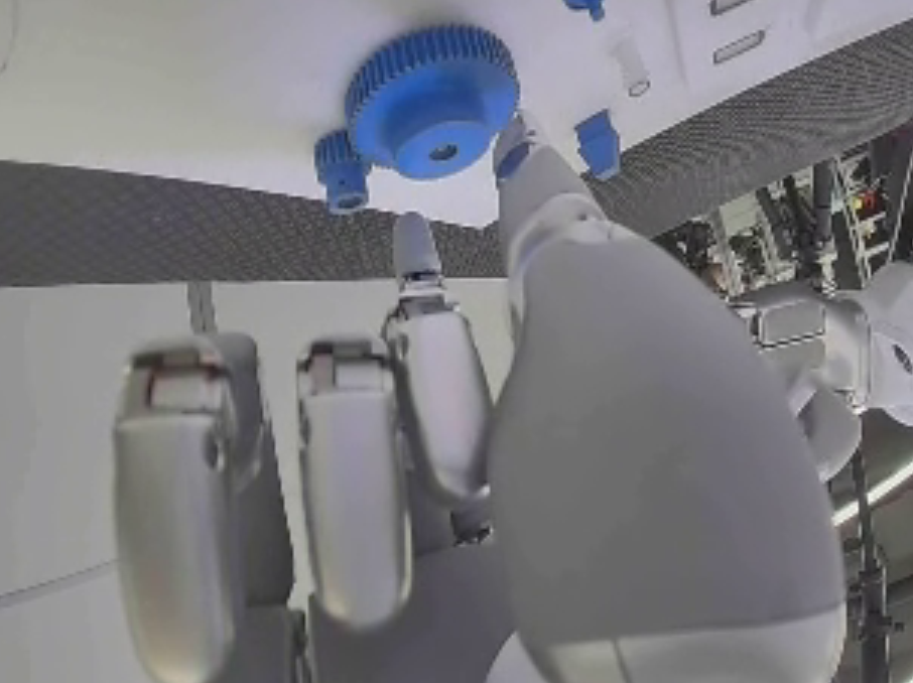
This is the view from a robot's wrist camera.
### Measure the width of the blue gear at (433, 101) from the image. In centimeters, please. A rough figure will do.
6 centimeters

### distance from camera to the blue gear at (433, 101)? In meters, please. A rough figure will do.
0.12 meters

